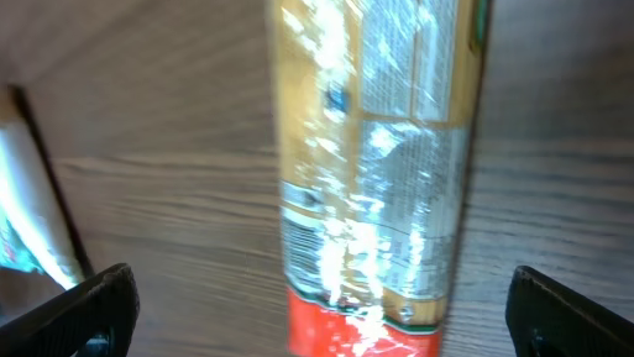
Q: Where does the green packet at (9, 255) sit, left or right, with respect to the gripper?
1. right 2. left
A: 2.
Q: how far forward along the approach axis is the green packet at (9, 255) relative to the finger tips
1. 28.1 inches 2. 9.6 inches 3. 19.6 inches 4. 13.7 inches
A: 2.
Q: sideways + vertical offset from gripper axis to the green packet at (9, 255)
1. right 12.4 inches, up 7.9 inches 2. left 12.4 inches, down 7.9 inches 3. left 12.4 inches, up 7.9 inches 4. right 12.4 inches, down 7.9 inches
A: 2.
